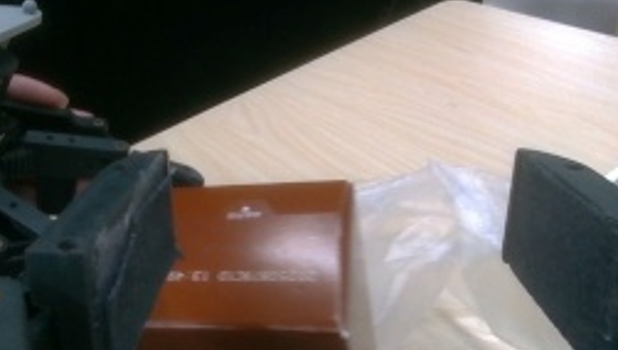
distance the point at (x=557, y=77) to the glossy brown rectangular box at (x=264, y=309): 486 mm
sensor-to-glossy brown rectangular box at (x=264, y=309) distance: 112 mm
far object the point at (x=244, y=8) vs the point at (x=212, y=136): The point at (x=244, y=8)
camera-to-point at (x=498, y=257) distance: 232 mm
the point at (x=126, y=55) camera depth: 1144 mm
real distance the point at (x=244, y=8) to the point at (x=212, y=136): 849 mm
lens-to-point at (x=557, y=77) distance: 513 mm
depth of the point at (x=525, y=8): 2106 mm
